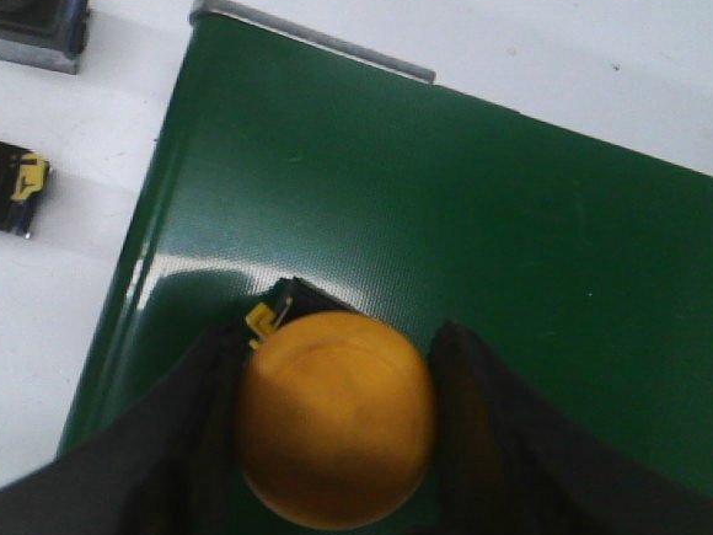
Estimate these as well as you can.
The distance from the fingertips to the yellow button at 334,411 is 1.2 centimetres.
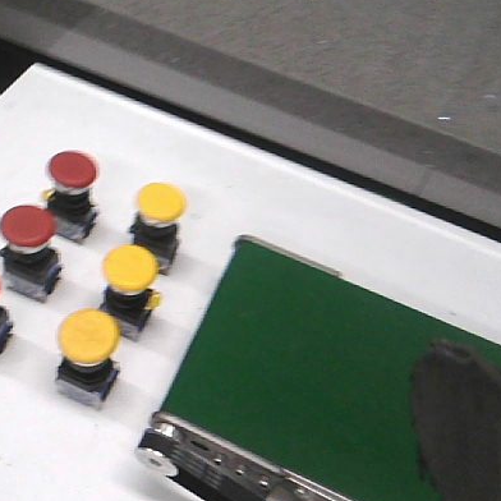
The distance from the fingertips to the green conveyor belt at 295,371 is 30.4 centimetres.
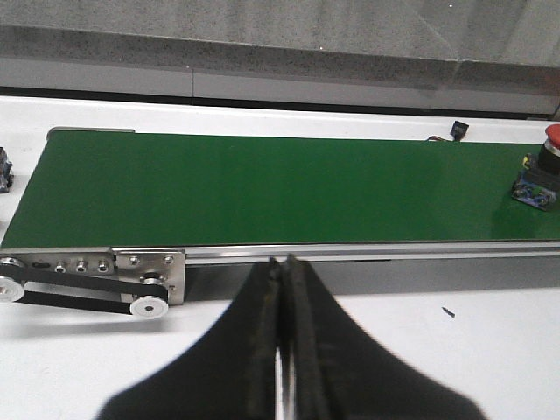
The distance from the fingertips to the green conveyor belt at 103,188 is 29.3 centimetres.
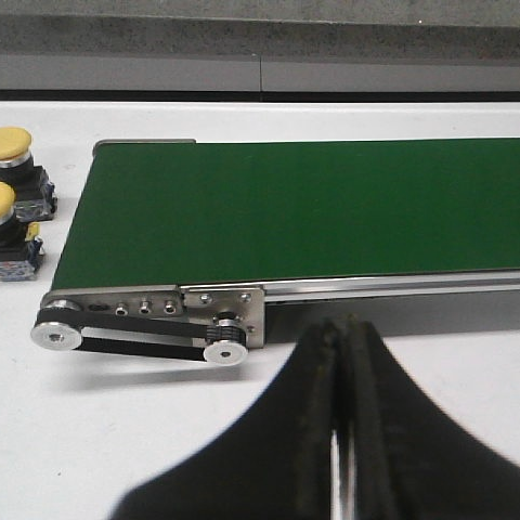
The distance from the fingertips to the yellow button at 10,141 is 40.8 centimetres.
